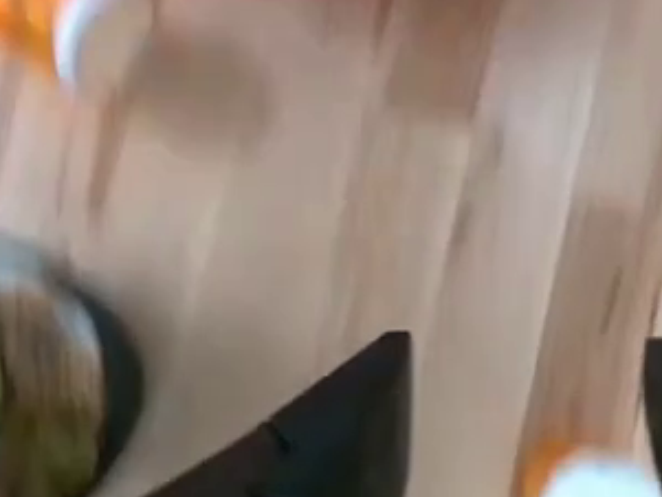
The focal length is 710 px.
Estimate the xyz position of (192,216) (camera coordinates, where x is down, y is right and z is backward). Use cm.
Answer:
(-1.2, -5.2, -29.5)

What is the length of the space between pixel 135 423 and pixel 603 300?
178 mm

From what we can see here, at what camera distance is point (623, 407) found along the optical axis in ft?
0.865

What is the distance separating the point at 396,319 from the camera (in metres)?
0.280

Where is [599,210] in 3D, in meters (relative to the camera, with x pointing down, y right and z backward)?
(-0.016, 0.107, -0.272)

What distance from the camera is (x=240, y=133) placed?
0.295 meters

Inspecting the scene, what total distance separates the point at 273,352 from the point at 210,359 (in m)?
0.024

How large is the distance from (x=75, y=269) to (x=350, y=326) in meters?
0.108

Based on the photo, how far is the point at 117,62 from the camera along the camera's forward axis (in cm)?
29.1

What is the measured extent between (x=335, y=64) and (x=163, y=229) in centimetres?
9.4

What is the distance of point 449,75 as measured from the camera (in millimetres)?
285

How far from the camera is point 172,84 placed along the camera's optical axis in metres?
0.301

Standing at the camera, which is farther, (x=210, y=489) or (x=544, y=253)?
(x=544, y=253)

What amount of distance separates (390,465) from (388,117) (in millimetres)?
216

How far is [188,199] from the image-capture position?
11.64 inches

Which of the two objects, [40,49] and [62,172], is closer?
[40,49]

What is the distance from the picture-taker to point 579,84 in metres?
0.277

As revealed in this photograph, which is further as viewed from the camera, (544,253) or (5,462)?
(544,253)

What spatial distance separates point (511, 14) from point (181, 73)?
0.443 feet

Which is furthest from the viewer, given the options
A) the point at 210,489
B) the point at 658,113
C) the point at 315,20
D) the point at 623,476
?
the point at 315,20

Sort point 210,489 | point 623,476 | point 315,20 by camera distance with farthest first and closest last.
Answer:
point 315,20
point 623,476
point 210,489

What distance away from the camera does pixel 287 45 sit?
0.970ft

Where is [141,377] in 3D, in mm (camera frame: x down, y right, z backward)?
(47, -67, -276)
